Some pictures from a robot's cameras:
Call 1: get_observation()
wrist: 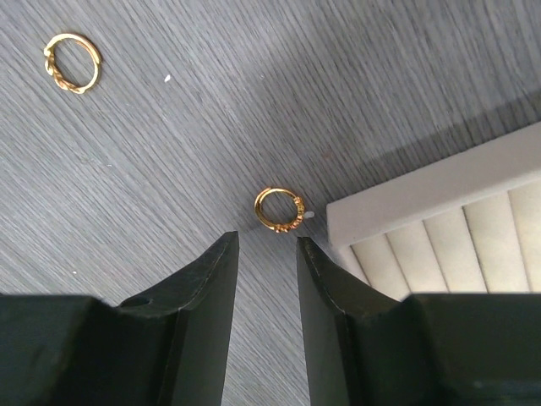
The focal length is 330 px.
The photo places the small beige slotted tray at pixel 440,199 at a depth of 107 mm.
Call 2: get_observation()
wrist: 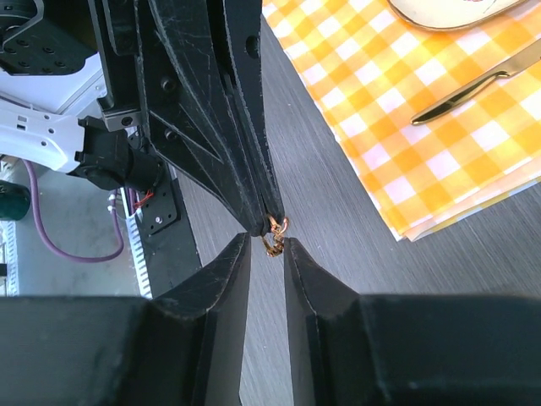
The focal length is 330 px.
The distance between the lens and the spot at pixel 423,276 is 347 mm.
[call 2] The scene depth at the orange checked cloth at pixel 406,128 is 380 mm.
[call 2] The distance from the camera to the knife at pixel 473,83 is 353 mm.
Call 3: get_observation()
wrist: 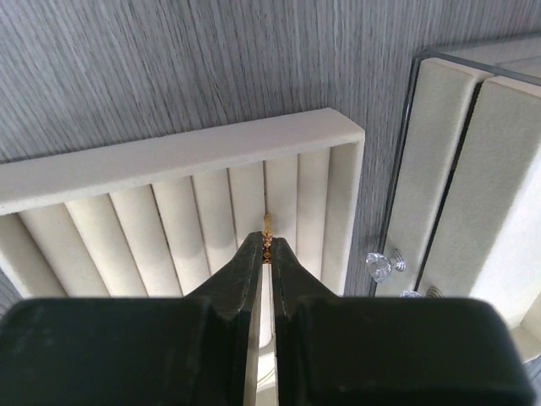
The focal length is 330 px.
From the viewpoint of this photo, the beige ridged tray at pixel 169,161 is 111 mm away.
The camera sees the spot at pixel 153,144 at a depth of 120 mm.
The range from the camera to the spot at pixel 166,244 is 147 mm.
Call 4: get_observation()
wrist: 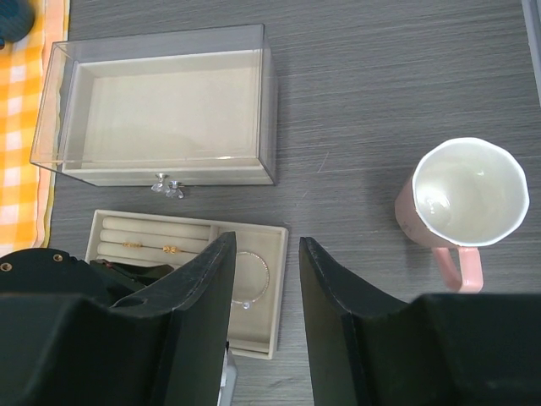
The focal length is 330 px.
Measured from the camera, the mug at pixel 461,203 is 331 mm away.
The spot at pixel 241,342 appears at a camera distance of 352 mm.
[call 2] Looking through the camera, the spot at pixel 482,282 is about 322 mm away.
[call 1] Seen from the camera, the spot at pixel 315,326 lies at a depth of 87 mm.
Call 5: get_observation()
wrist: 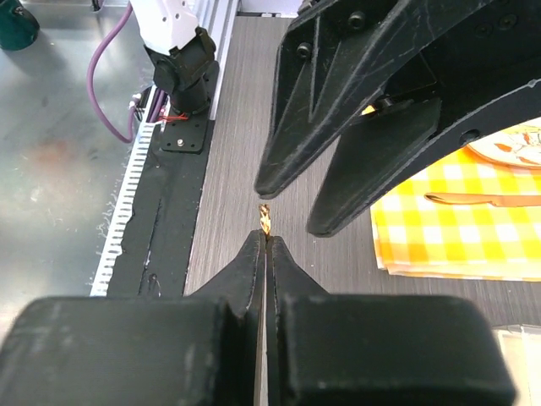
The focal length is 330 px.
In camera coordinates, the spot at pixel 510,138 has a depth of 519 mm.
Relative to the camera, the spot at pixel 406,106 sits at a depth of 161 mm.
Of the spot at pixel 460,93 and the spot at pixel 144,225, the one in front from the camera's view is the spot at pixel 460,93.
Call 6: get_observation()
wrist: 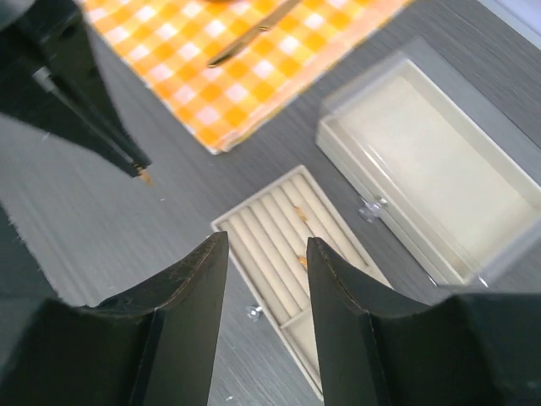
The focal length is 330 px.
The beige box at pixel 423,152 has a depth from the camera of 384 mm.
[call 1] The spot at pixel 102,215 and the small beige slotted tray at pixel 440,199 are 149 mm apart.
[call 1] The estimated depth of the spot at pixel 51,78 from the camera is 131 mm.
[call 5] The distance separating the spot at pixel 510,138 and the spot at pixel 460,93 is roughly 480 mm.
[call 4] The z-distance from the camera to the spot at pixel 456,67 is 380 mm.
